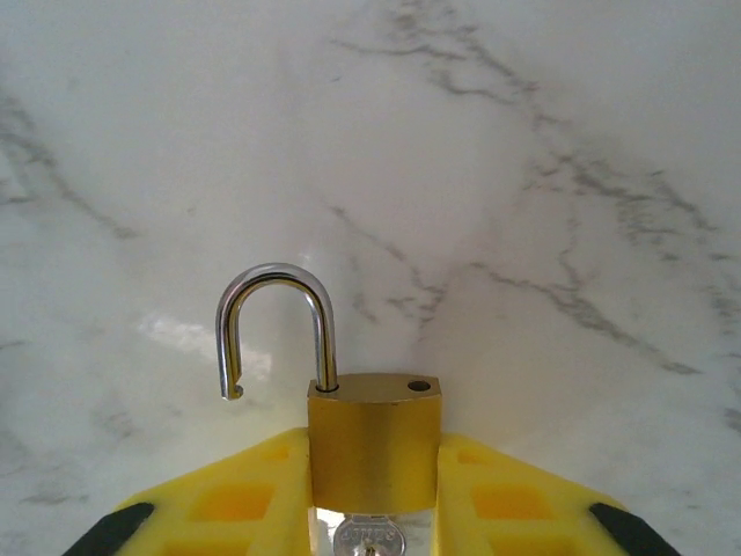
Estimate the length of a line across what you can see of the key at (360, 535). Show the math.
Physical size ≈ 1.4 cm
Edges: (334, 535), (403, 535)
Size in pixels = 403 - 334 = 69 px
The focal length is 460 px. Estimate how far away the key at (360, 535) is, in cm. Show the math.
Distance = focal length · physical size / size in pixels = 460 · 1.4 / 69 = 9.3 cm
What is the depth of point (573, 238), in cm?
8.2
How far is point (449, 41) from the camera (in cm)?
7.6
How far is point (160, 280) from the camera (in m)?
0.092
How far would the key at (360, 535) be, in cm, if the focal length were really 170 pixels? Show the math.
Distance = focal length · physical size / size in pixels = 170 · 1.4 / 69 = 3.4 cm
